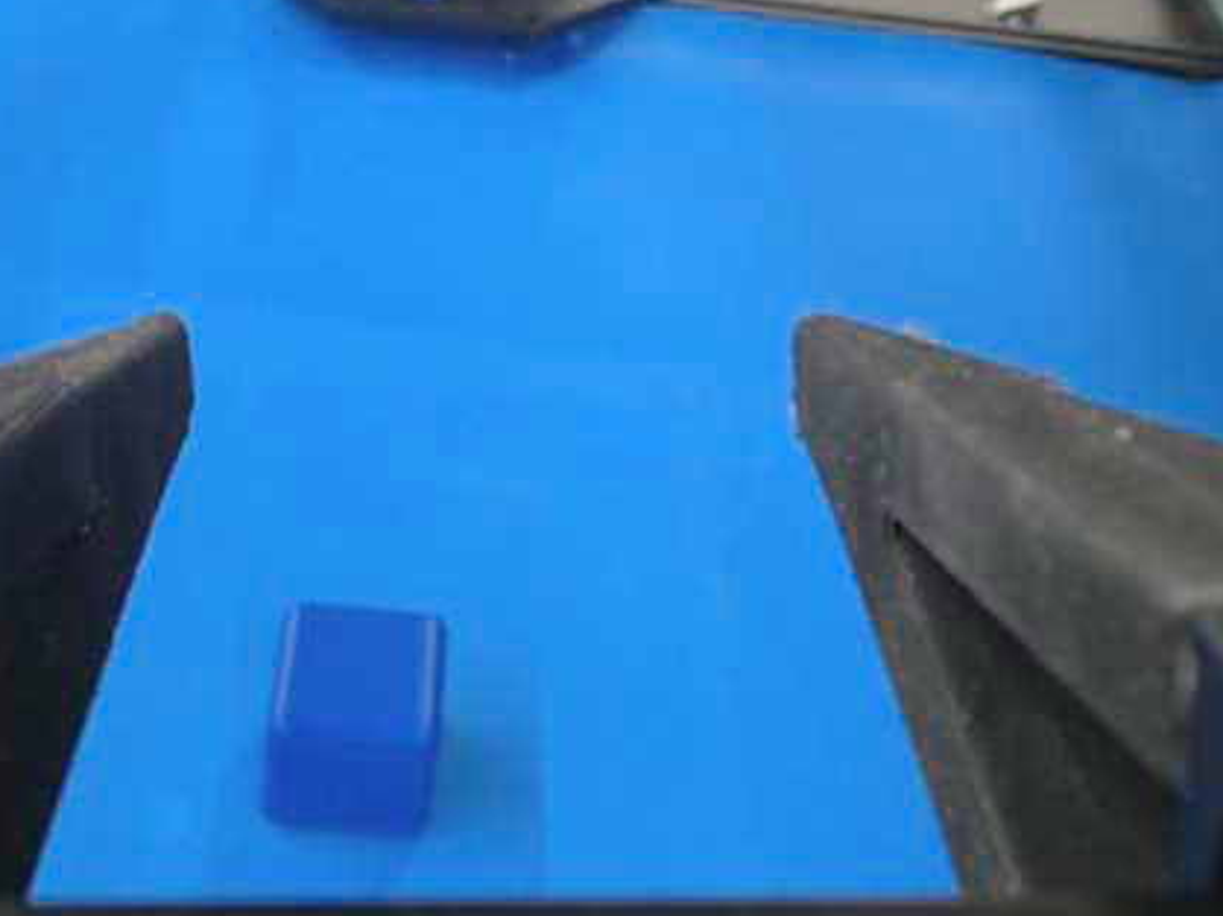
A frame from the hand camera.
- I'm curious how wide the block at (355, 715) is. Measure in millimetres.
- Around 38 mm
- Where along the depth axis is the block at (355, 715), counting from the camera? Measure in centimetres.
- Around 44 cm
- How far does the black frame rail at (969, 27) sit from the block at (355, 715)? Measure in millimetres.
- Around 496 mm
